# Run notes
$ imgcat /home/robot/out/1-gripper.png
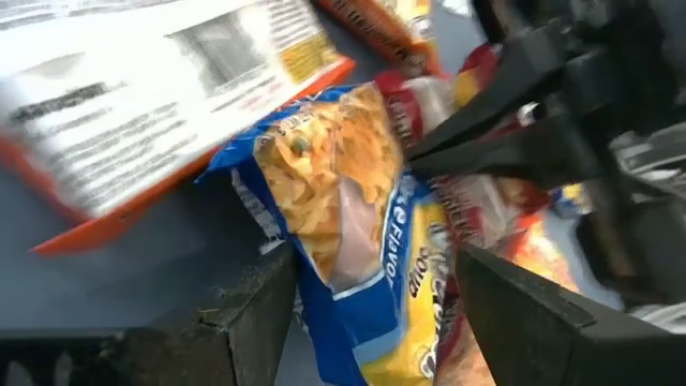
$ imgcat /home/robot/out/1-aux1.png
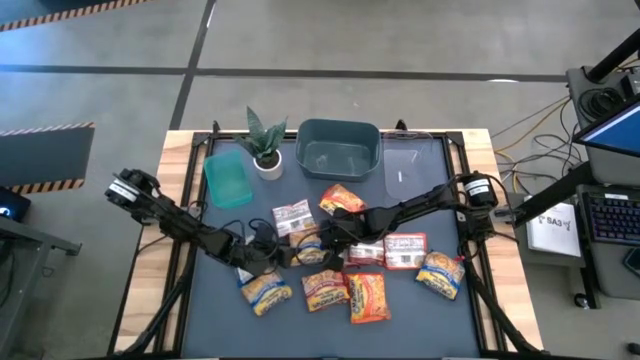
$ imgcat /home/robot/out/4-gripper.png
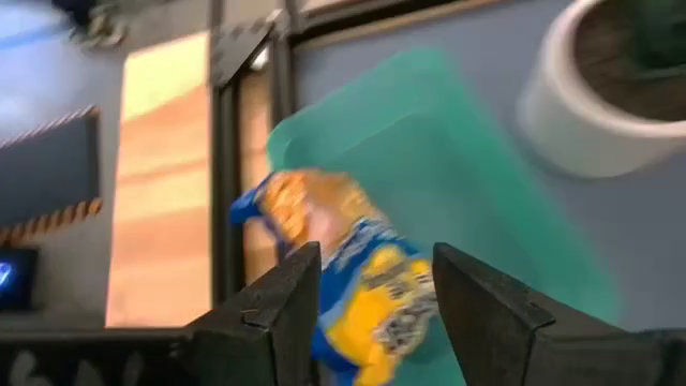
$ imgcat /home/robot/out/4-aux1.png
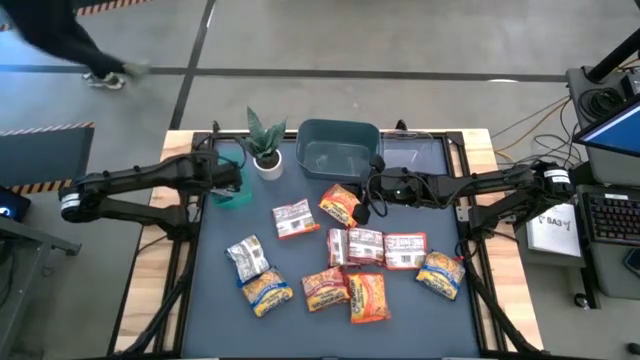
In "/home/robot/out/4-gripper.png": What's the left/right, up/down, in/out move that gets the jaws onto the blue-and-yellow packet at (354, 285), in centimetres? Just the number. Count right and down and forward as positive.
[-0.7, 3.2, 3.2]
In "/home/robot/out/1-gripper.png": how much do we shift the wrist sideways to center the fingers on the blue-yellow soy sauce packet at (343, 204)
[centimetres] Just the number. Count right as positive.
-1.1
